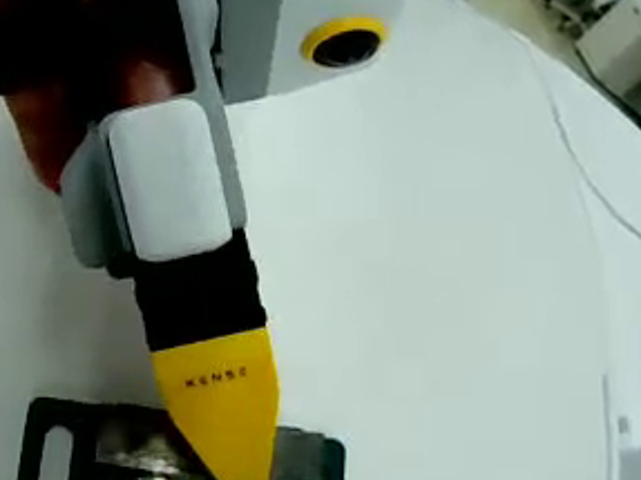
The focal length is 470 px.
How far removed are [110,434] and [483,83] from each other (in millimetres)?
431

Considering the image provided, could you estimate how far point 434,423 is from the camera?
0.768 ft

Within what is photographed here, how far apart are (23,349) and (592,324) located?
0.397 m

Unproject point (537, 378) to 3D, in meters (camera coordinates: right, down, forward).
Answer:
(0.149, 0.087, 0.286)

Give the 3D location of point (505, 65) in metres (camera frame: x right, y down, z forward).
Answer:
(0.212, -0.195, 0.478)

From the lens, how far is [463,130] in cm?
36.6

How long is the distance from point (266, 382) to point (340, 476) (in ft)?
0.399

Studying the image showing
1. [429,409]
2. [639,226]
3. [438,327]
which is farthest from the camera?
[639,226]

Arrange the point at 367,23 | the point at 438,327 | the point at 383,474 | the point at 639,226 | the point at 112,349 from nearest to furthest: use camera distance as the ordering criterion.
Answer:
1. the point at 367,23
2. the point at 112,349
3. the point at 383,474
4. the point at 438,327
5. the point at 639,226

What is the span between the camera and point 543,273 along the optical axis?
0.337m

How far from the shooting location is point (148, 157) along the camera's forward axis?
0.083 meters

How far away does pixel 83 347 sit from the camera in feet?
0.566

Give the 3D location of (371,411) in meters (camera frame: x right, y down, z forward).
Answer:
(0.027, 0.083, 0.220)

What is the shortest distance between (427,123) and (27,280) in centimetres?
28.9

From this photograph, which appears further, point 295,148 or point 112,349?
point 295,148

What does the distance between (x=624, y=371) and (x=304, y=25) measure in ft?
1.290

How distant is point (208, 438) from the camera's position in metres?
0.096

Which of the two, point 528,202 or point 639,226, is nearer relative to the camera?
point 528,202

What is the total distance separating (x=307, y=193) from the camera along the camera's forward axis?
262mm

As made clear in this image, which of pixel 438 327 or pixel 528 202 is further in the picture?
pixel 528 202

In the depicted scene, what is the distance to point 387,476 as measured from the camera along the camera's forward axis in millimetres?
209

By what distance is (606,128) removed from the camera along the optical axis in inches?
22.41

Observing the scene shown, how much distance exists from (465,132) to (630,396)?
0.271 m
